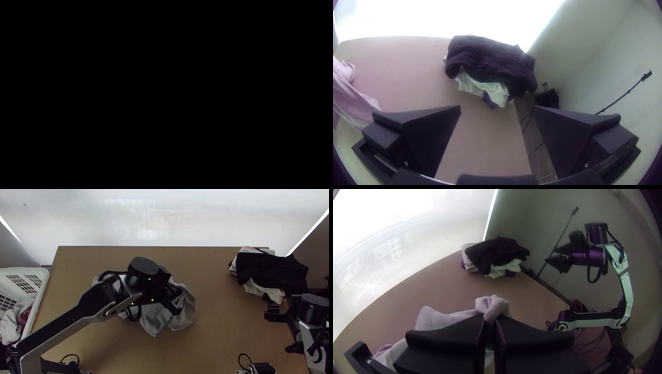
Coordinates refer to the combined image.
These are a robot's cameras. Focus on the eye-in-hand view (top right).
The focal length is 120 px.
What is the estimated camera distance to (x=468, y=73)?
345mm

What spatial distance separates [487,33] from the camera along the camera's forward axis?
0.72 m

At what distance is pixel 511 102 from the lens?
0.43m

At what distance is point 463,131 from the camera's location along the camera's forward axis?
1.016ft

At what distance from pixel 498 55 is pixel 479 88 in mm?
117

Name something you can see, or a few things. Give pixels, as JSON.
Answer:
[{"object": "shirt", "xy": [353, 99]}]

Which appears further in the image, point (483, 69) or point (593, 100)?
point (593, 100)

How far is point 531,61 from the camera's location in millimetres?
388

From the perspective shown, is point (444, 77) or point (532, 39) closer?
point (444, 77)

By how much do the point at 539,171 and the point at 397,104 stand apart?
1524 millimetres

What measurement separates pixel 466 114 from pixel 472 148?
10.8 cm

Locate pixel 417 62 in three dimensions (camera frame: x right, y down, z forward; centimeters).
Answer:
(-31.2, -6.2, 38.0)

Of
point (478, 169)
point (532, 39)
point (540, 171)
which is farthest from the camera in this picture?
point (540, 171)

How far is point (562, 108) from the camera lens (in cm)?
149.9

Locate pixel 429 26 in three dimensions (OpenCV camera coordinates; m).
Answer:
(-0.421, -0.323, 0.585)

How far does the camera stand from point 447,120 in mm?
81

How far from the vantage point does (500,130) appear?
35.3 centimetres

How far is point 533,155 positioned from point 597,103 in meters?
0.98
